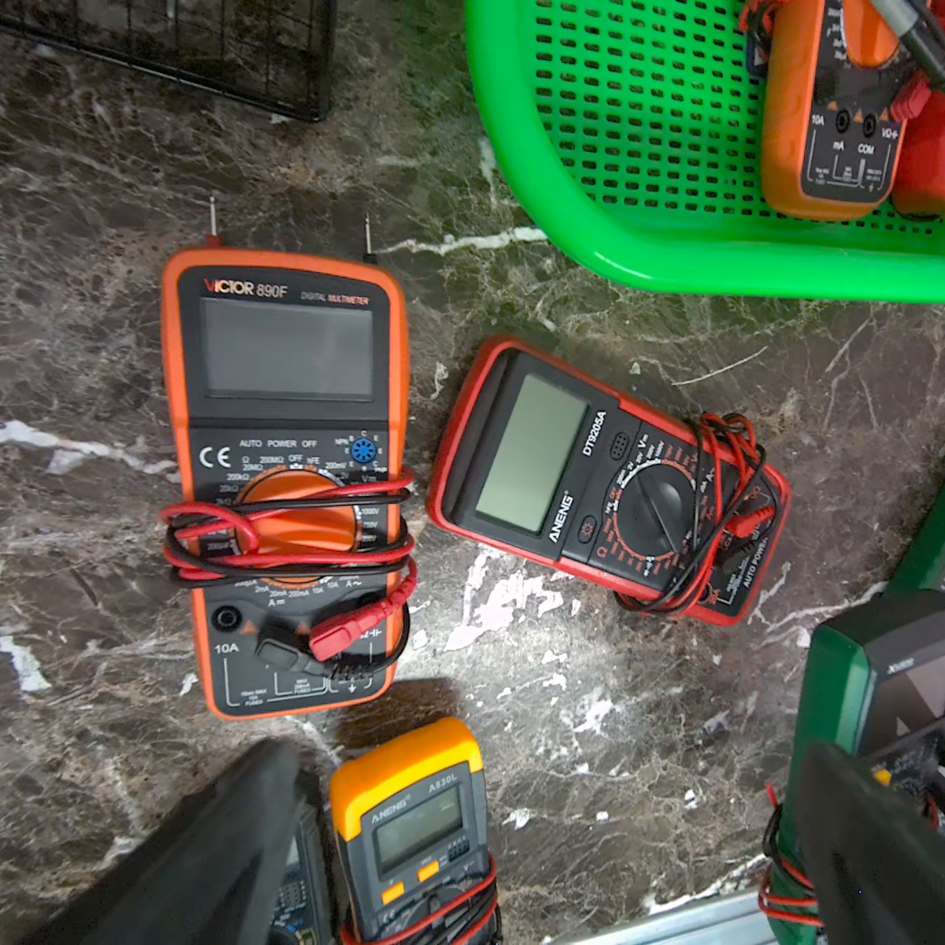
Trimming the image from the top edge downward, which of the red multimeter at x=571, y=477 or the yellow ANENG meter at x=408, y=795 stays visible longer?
the yellow ANENG meter

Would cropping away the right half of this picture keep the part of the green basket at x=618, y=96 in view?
no

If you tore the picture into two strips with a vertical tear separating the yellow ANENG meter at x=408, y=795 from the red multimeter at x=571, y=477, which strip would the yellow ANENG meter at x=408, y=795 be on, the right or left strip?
left

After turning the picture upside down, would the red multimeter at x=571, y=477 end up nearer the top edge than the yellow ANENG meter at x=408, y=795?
no

